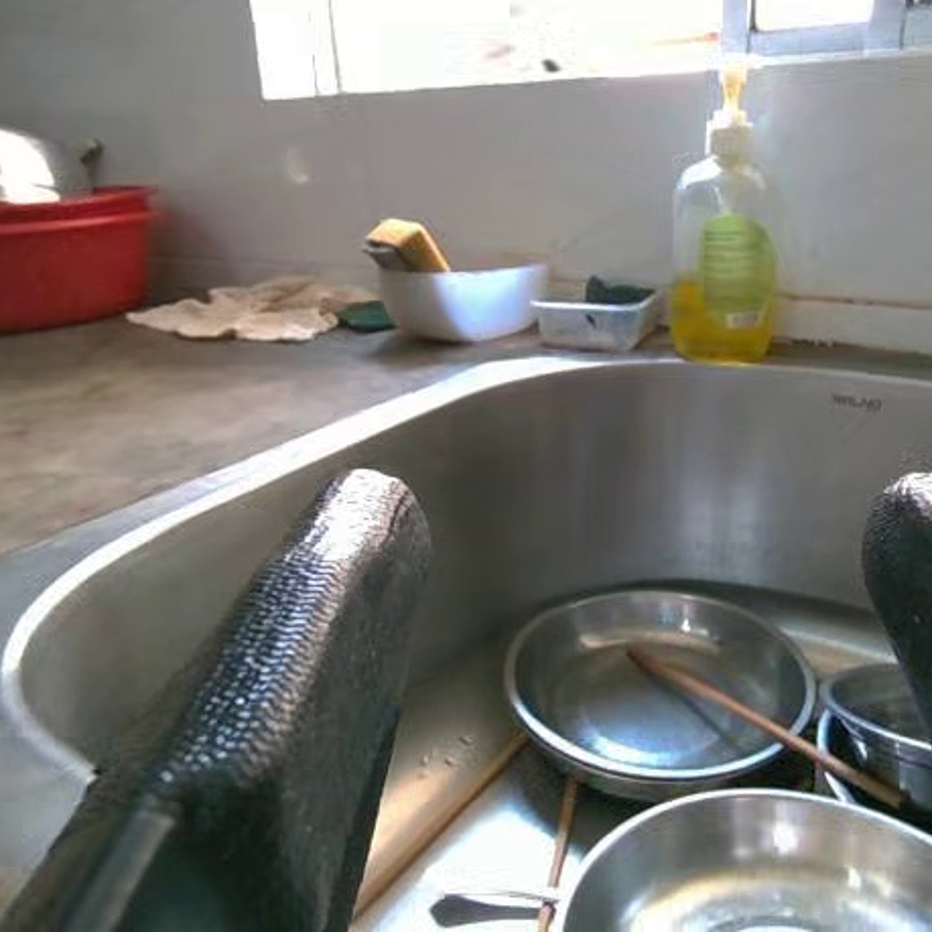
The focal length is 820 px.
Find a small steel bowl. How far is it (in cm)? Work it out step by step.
Position in the image: (622, 729)
Endpoints: (521, 723), (800, 657)
Span in the image = √((800 - 521)² + (723 - 657)²) = 287 px
Physical span ≈ 17.7 cm
Distance = focal length · physical span / span in the image = 820 · 17.7 / 287 = 50.6 cm
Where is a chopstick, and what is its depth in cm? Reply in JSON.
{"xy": [652, 667], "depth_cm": 53.2}
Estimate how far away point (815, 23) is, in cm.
59.8
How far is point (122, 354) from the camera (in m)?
0.63
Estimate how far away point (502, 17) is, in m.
0.83
